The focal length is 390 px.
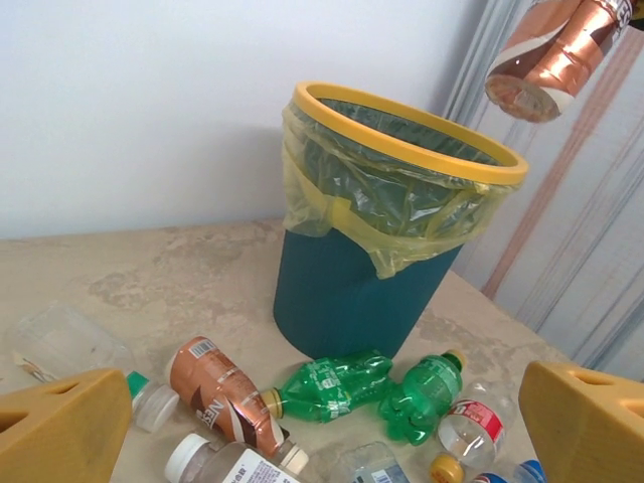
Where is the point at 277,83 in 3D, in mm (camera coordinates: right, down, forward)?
(-72, -275, 689)

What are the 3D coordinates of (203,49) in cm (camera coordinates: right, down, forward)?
(-17.4, -28.9, 59.4)

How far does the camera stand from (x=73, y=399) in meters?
0.078

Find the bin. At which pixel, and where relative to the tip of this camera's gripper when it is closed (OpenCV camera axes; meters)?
(352,292), offset (0.038, 0.025, 0.347)

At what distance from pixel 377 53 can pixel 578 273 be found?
55.7 cm

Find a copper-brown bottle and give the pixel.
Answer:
(216,388)

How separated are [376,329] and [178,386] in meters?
0.229

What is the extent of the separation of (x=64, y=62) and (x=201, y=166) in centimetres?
24.6

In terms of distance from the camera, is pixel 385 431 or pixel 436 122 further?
pixel 436 122

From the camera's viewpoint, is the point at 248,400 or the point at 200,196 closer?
the point at 248,400

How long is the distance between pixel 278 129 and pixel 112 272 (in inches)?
15.02

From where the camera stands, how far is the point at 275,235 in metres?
0.765

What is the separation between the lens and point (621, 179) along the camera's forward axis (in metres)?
0.642

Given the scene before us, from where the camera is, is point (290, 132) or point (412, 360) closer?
point (290, 132)

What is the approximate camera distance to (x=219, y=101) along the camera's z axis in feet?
2.132

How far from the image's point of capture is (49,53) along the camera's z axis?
0.496 metres

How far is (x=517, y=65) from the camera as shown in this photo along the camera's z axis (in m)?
0.252

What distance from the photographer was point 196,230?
70.7 centimetres

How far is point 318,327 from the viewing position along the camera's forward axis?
1.582ft
